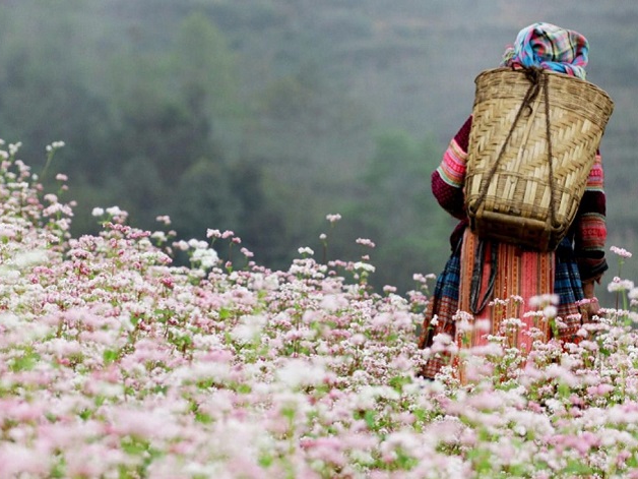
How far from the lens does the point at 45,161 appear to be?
42586 mm

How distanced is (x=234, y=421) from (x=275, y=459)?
2.32 feet

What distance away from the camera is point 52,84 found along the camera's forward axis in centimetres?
4776

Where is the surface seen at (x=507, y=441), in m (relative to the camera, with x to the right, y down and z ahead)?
(0.63, 0.67, 6.34)

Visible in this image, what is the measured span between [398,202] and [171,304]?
40145 millimetres

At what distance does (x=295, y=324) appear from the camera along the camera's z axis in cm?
1092

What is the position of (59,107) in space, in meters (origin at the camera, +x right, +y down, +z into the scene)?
(-6.49, -3.30, 47.55)

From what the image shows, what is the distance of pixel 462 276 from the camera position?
34.9 feet

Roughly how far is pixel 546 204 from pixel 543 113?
1.64 feet

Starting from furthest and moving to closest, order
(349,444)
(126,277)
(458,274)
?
(458,274) → (126,277) → (349,444)

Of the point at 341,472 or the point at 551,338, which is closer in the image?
the point at 341,472

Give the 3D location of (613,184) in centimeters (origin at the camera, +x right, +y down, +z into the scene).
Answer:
(652, -122, 4234)

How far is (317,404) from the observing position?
6681 mm

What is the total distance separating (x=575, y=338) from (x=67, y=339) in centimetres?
321

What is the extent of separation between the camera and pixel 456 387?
9.04m

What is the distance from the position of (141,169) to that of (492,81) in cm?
3713

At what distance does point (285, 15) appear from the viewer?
56054 millimetres

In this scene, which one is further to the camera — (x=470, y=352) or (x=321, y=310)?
(x=321, y=310)

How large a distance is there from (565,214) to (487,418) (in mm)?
3731

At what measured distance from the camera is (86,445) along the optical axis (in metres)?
5.10

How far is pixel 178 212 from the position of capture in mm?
41796

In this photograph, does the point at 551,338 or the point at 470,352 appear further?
the point at 551,338

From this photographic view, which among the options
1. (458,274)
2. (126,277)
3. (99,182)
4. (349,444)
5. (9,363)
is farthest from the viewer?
(99,182)
